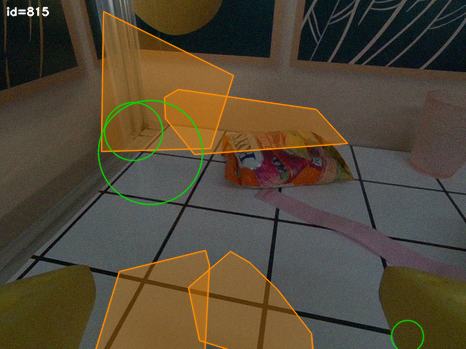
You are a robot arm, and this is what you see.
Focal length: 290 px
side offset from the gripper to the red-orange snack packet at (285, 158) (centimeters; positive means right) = +6.1
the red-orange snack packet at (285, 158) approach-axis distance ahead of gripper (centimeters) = 24.5
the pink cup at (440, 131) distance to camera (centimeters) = 34.3
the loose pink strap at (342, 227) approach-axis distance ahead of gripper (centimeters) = 17.0
